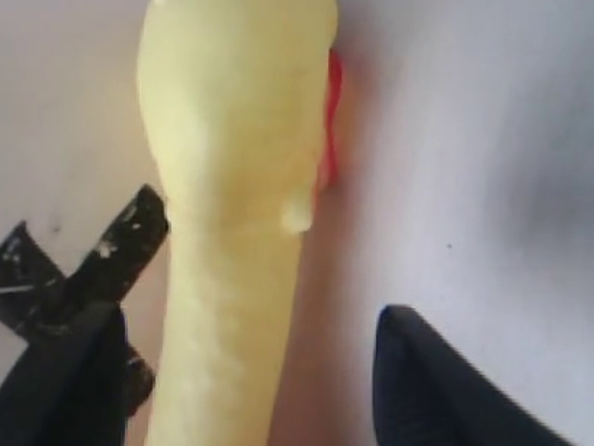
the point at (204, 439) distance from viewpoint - 5.7 in
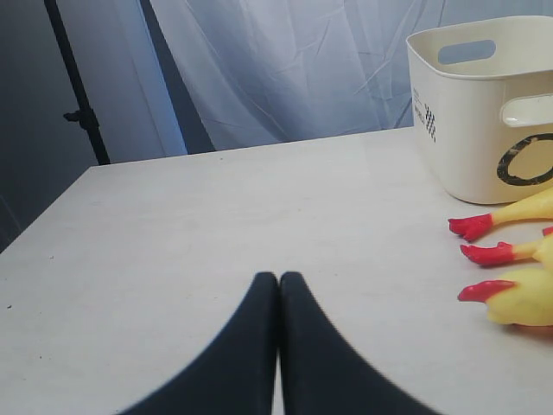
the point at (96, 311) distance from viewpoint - 16.5 in
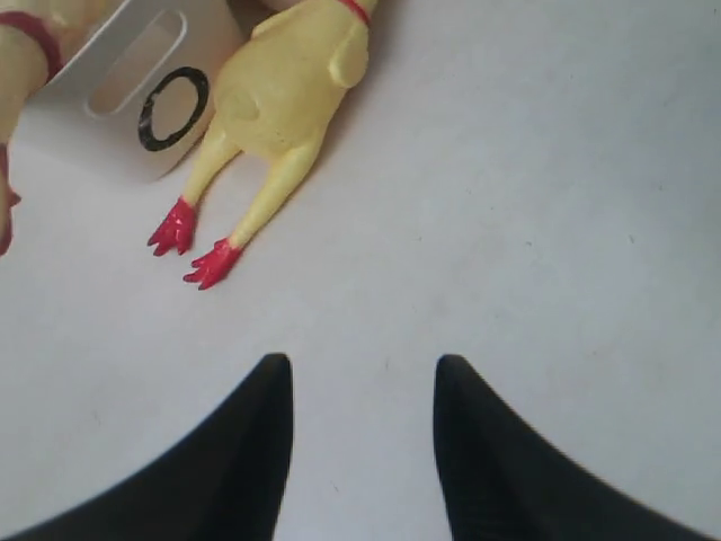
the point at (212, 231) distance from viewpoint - 16.5 in
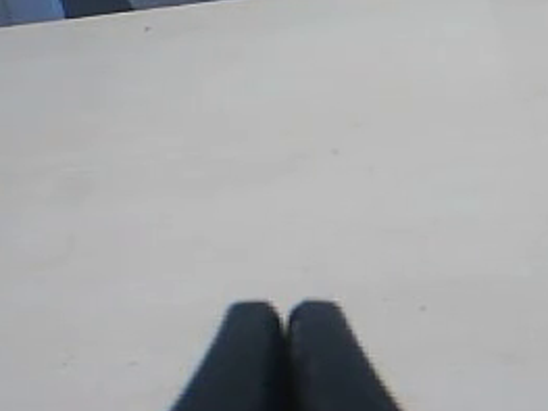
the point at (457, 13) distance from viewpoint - 24.3 in
